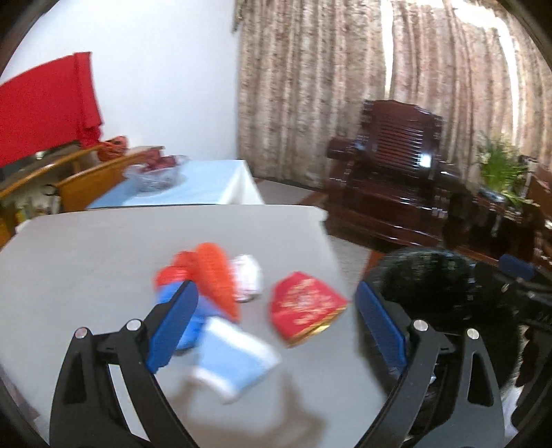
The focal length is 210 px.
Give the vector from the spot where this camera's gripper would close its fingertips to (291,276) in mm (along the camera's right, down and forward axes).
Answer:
(17, 30, 132)

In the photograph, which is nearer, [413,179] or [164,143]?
[413,179]

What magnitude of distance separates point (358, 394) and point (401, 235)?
1.13 metres

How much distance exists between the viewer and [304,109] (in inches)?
74.82

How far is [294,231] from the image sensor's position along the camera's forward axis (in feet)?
1.46

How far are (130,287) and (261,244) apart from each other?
10.03 inches

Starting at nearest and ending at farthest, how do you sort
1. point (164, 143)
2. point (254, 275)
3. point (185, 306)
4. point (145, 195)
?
1. point (185, 306)
2. point (254, 275)
3. point (145, 195)
4. point (164, 143)

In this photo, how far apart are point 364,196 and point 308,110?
49.00 inches

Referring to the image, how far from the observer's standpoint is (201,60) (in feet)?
5.38

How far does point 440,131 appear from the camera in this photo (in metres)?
1.16

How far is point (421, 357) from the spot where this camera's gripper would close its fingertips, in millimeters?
96

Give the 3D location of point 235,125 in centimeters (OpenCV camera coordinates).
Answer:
(-55.2, -127.8, 246.2)

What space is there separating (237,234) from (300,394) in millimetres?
324

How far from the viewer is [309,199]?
76.70 inches

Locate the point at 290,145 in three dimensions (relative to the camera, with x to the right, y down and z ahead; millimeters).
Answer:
(132, -865, 2161)

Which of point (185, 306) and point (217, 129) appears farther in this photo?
point (217, 129)

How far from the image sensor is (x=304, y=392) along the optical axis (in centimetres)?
16.6

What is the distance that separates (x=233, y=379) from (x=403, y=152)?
1791mm

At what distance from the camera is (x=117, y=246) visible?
367 mm

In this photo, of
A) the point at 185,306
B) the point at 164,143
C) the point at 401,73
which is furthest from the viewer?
the point at 164,143

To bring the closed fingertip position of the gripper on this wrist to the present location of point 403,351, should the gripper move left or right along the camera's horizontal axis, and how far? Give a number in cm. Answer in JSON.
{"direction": "right", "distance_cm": 4.5}

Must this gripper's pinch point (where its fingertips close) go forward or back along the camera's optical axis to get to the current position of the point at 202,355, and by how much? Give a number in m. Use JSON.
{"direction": "forward", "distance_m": 0.030}

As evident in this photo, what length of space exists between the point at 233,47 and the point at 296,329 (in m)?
2.93

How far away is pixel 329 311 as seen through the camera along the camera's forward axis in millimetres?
241

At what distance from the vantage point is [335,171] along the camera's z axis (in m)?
1.28

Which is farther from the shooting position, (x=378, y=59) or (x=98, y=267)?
(x=378, y=59)

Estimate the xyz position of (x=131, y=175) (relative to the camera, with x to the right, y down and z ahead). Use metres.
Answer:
(-0.514, -0.175, 0.599)
